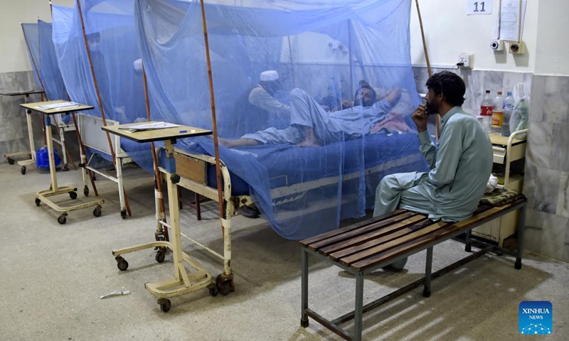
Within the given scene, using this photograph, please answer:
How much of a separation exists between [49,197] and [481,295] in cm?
400

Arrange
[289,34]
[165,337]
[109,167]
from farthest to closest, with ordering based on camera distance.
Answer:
[109,167] > [289,34] > [165,337]

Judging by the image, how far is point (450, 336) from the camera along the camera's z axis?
8.00 feet

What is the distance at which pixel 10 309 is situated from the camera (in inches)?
110

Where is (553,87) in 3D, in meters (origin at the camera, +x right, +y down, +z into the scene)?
(1.71, -0.53, 3.14)

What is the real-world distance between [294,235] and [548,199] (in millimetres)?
1705

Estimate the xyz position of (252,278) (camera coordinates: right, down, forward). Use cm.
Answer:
(-20, 68, 311)

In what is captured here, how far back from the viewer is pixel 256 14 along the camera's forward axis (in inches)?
115

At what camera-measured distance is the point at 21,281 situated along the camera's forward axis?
10.2ft

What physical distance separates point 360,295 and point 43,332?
1.65m

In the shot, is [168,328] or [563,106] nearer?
[168,328]

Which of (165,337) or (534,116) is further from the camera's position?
(534,116)

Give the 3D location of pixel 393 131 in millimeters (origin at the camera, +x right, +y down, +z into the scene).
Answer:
(805, -291, 3658)

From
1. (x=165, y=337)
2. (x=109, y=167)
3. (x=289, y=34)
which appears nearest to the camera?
(x=165, y=337)

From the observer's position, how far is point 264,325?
258 cm

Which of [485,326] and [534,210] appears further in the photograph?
[534,210]

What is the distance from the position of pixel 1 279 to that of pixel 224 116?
1776mm

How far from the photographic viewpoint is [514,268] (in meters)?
3.17

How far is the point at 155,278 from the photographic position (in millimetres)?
3131

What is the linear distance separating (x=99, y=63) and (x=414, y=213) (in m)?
2.97

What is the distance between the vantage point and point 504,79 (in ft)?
12.0

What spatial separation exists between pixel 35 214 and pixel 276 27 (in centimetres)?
286

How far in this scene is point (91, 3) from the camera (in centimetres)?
414
